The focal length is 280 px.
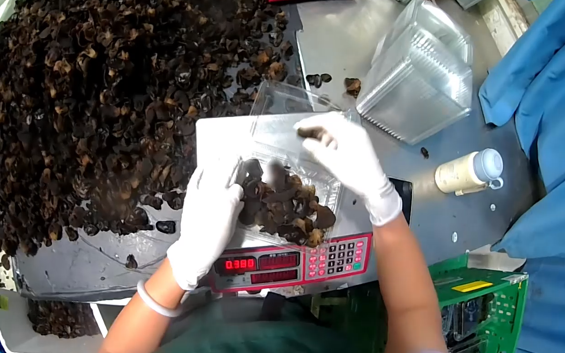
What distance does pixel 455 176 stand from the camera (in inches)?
21.78

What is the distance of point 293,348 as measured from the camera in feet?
0.804

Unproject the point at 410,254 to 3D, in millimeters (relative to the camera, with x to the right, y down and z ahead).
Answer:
(174, 106, 342)

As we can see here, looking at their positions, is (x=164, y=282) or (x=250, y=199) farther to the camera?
(x=250, y=199)

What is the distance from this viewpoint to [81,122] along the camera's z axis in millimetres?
446

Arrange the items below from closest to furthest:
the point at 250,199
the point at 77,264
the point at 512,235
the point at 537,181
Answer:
the point at 250,199 < the point at 77,264 < the point at 512,235 < the point at 537,181

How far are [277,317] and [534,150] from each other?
3.555ft

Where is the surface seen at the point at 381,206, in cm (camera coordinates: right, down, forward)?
(12.2, 3.7, 33.1)

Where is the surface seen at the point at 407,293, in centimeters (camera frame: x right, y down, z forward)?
(17.4, 16.3, 34.0)

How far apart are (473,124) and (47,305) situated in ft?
5.578

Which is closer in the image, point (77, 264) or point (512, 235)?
point (77, 264)

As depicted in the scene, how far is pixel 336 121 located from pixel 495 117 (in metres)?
0.728

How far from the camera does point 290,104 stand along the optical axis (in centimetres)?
59.3

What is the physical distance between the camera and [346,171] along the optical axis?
13.50 inches

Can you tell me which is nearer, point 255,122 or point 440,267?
point 255,122

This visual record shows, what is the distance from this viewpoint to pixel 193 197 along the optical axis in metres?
0.366

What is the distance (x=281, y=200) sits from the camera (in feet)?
1.357

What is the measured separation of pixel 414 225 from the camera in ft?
1.975

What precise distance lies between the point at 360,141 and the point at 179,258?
0.880ft

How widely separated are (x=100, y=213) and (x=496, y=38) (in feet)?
4.948

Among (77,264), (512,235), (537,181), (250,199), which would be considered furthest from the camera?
(537,181)

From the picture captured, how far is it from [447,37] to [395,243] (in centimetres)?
49.1

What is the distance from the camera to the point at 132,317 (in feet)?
0.956
